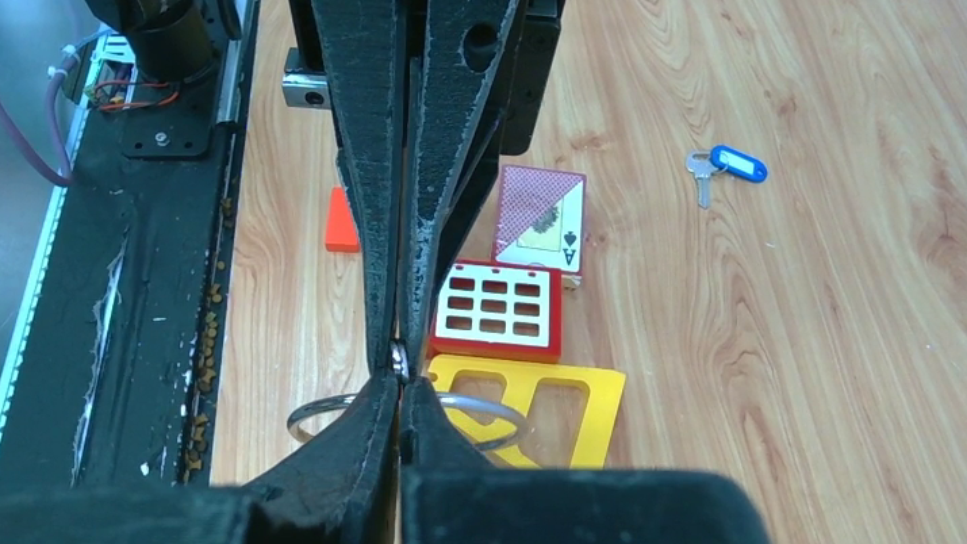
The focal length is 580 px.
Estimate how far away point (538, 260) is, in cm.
41.0
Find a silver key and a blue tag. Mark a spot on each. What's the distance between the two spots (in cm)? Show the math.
Silver key: pixel (699, 167), depth ≈ 46.9 cm
Blue tag: pixel (736, 163), depth ≈ 46.4 cm
Gap in the image plane ≈ 2.8 cm
Depth gap = 46.9 - 46.4 = 0.5 cm
Distance = √(gap in the image plane² + depth gap²) = √(2.8² + 0.5²) = 2.8 cm
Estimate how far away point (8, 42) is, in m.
0.51
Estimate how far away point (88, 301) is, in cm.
41.4
